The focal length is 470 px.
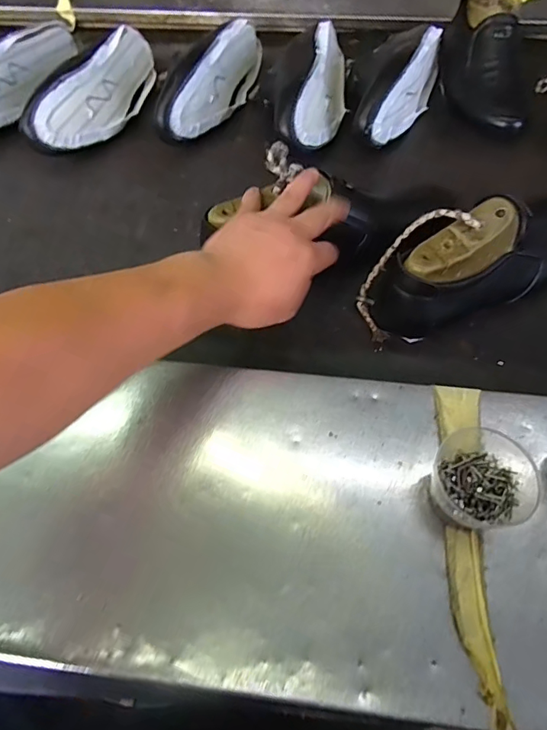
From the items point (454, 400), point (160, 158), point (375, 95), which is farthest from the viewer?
point (160, 158)

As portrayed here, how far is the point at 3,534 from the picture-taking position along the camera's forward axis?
1.087 ft

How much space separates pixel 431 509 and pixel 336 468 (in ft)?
0.230

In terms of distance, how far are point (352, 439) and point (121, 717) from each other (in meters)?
0.350

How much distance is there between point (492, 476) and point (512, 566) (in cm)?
6.0

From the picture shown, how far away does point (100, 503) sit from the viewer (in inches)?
13.37

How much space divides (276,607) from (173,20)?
910mm

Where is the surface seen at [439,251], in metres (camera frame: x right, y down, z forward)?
(0.141, -0.096, 0.398)

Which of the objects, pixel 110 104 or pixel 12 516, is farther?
pixel 110 104

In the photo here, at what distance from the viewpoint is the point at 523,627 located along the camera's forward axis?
28.9 centimetres

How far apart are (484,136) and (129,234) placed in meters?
0.497

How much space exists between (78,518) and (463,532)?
269mm

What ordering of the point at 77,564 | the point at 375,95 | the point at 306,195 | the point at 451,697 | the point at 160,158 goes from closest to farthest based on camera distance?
the point at 451,697 → the point at 77,564 → the point at 306,195 → the point at 375,95 → the point at 160,158

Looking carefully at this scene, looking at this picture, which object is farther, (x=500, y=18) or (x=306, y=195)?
(x=500, y=18)

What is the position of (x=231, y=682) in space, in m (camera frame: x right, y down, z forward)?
(-0.025, 0.187, 0.276)

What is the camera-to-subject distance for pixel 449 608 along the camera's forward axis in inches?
11.58

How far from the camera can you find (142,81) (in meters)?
0.697

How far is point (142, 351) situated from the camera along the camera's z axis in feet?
0.985

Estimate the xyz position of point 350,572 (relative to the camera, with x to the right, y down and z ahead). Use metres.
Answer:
(0.050, 0.135, 0.306)

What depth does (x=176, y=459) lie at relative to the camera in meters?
0.352

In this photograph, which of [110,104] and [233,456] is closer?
[233,456]

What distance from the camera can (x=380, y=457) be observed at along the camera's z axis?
1.143 ft

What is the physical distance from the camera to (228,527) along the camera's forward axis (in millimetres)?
326
